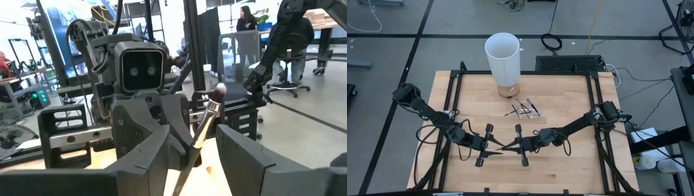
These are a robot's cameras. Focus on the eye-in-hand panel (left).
What's the distance from my viewpoint to the thin makeup brush at column 209, row 115? Use a full sentence. The distance between the lens and the thin makeup brush at column 209, row 115 is 11.9 cm.
The thin makeup brush at column 209, row 115 sits on which side of the fingers, left or right? Use a full sentence. The side of the gripper that the thin makeup brush at column 209, row 115 is on is the right.
